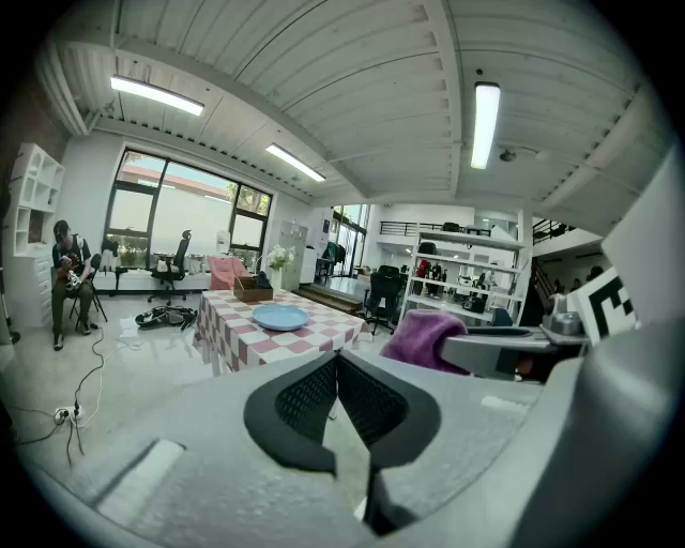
How far does the camera sit from the plate at (279, 316)? Round it. About 0.7 m.
For this image, is the camera closer to the point at (400, 147) or not, when compared with the point at (231, 263)? Reply YES or NO. YES.
hey which is further back, the point at (362, 132) or the point at (229, 354) The point at (362, 132).
Tell me how far into the scene the point at (349, 163) sits, measured from the camera. Round it. About 2.7 m.
Which of the point at (321, 250) and the point at (304, 334) is at the greater distance from the camera? The point at (321, 250).
